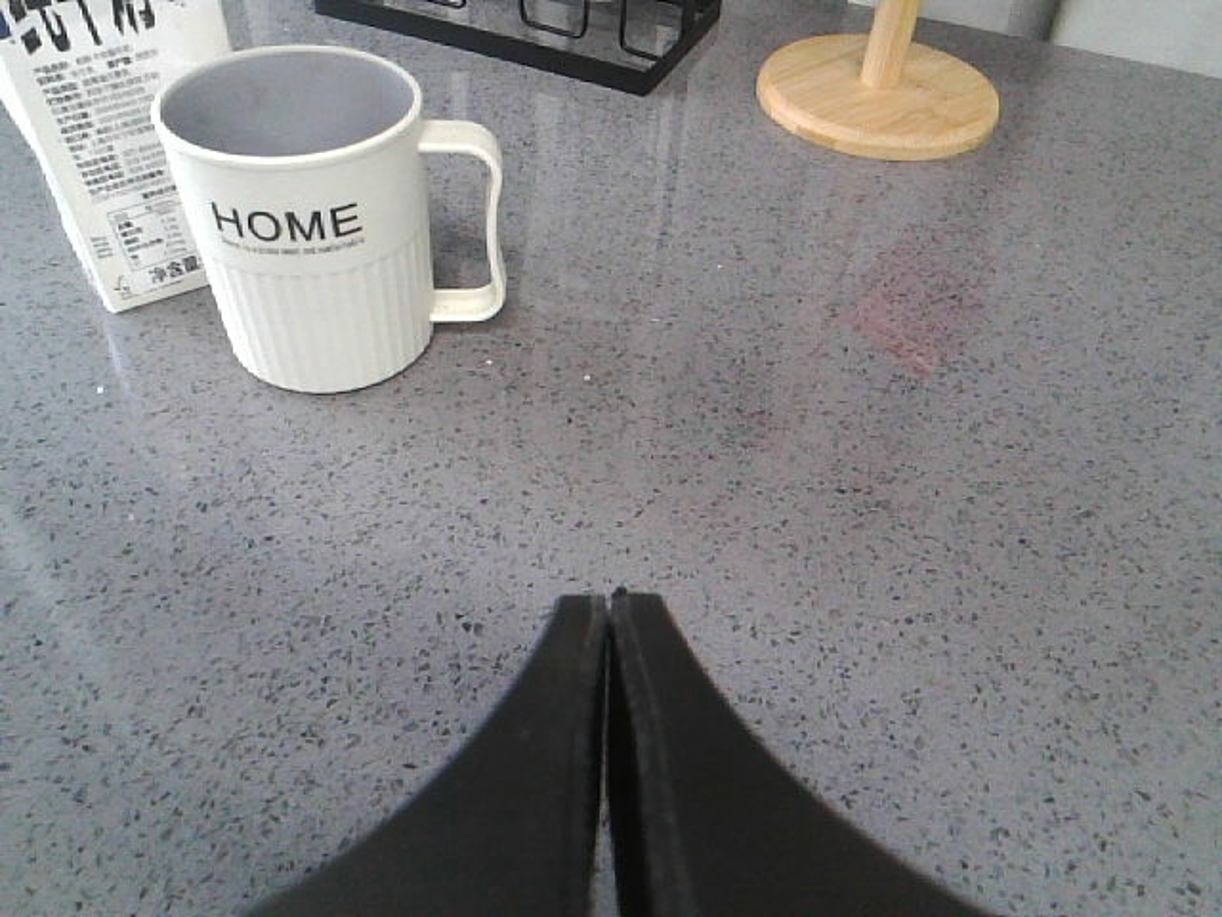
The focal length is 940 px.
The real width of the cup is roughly 10.4 centimetres.
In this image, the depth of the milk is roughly 32.5 centimetres.
